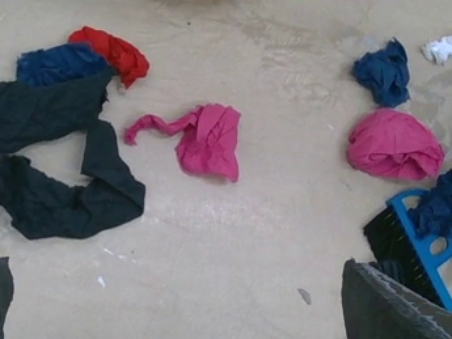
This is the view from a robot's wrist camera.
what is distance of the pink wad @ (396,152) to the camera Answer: 409 mm
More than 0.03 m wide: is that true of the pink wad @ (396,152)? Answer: Yes
